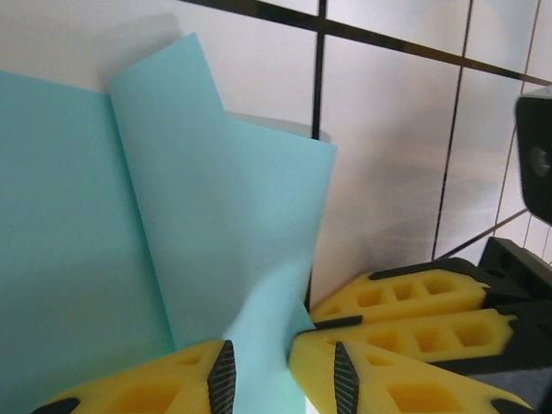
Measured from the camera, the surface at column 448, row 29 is 15.9 centimetres away.
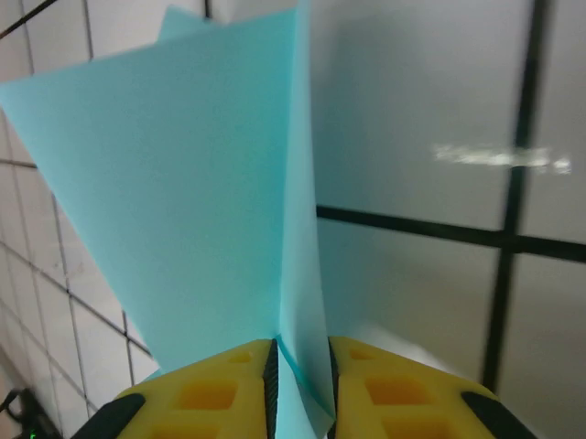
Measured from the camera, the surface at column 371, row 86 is 9.1 centimetres away.
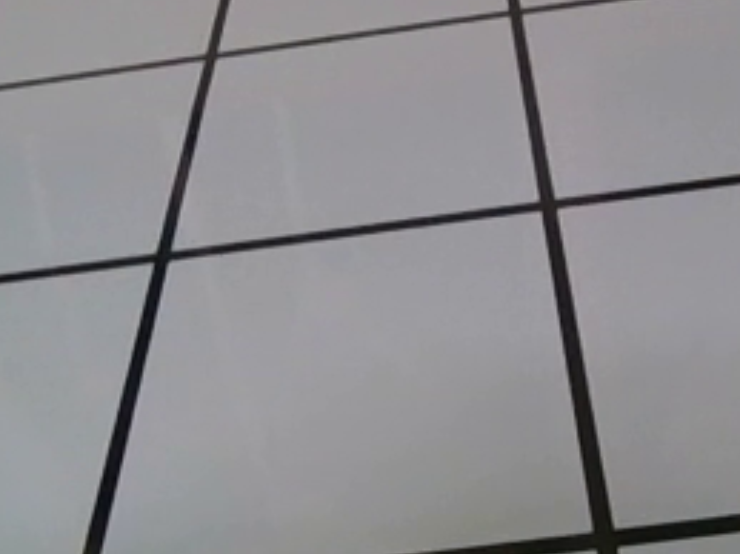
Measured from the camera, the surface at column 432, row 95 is 33.0 centimetres away.
